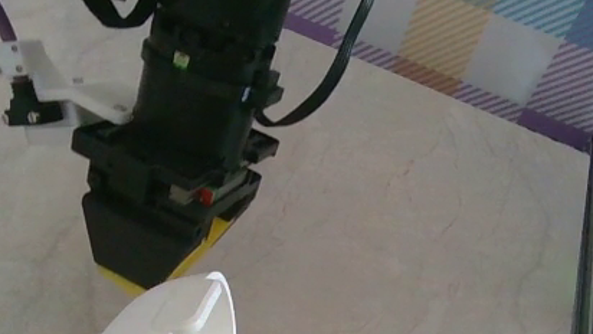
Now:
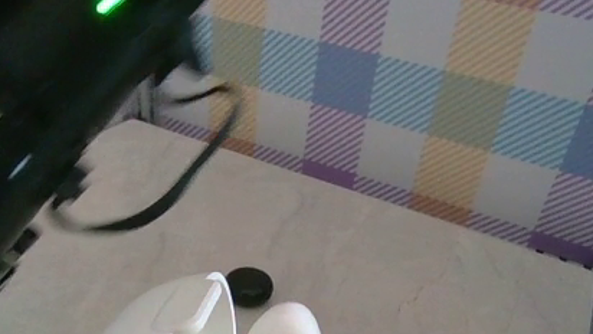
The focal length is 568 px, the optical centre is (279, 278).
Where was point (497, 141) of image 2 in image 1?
[501, 0]
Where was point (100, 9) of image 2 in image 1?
moved
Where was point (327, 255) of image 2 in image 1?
[308, 119]
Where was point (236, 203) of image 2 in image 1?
hidden
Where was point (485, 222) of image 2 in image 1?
[474, 95]
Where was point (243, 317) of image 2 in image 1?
hidden
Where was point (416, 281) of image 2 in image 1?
[406, 154]
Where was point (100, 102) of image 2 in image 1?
moved
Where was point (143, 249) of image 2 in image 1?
hidden
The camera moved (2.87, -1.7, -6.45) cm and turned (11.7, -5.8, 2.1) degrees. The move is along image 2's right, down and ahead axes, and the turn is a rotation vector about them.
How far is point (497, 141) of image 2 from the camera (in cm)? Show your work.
In image 1: (501, 0)
Lens distortion: small
Without the rotation = (501, 0) rotated by (-11.7, 5.8, -2.1) degrees = (542, 115)
Shift in x = 542 - 497 = 45 px
Pixels from centre = 542 - 279 = 263 px
Depth = (focal length * move right - pixels from centre * move ahead) / shift = (568 * 2.87 - 263 * (-6.45)) / 45 = (1630.16 - (-1696.35)) / 45 = 3326.51 / 45 = 73.9 cm
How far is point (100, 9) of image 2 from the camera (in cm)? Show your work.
In image 1: it moved, so can't triangulate
Depth by eye ≈ 17.6 cm
